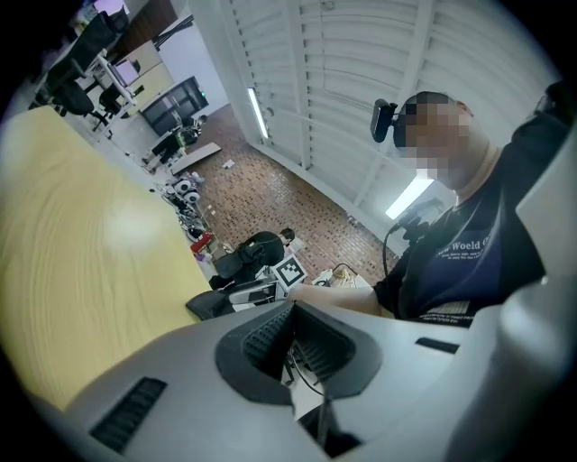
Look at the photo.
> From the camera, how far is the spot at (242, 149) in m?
roughly 3.82 m
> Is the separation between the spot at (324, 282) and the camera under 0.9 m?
no
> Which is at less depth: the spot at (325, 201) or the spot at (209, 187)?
the spot at (325, 201)
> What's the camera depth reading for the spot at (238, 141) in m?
roughly 4.04 m
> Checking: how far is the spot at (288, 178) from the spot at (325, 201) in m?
roughly 1.07 m
